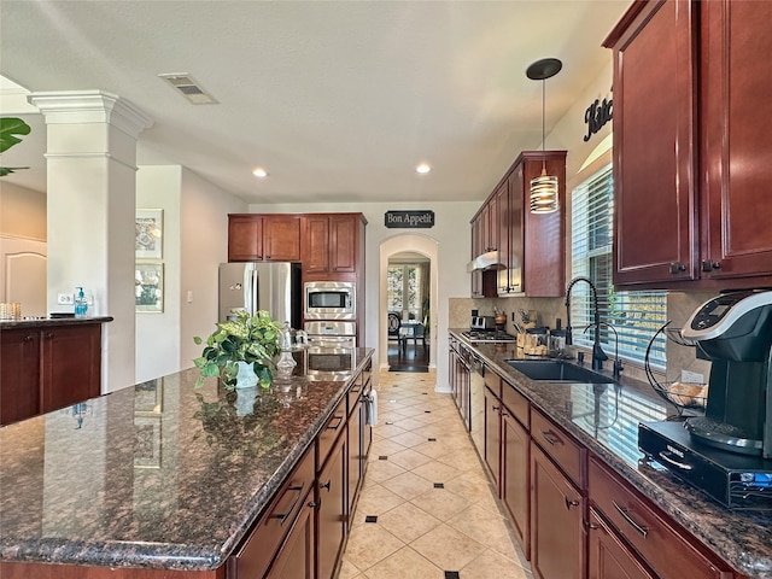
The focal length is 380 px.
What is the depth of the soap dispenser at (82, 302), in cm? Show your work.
Edges: (81, 287), (81, 317)
Physical size ≈ 22.2 cm
Size in the image = 317 - 287 = 30 px
Distance = focal length · physical size / size in the image = 380 · 22.2 / 30 = 281.2 cm
